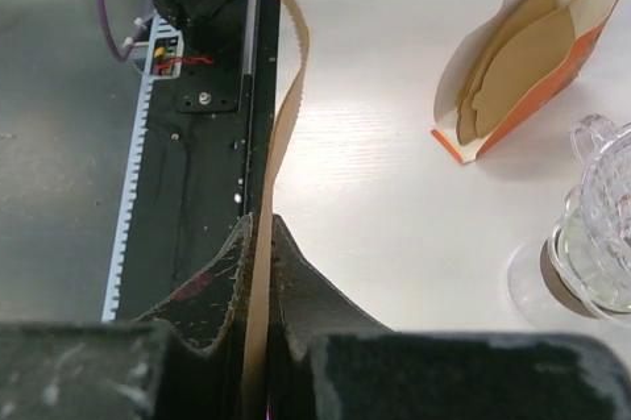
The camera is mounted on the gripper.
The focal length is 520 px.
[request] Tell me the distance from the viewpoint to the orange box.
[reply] 45.2 centimeters.
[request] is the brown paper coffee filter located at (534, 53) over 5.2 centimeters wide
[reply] No.
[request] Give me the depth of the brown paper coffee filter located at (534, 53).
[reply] 43.7 centimeters.
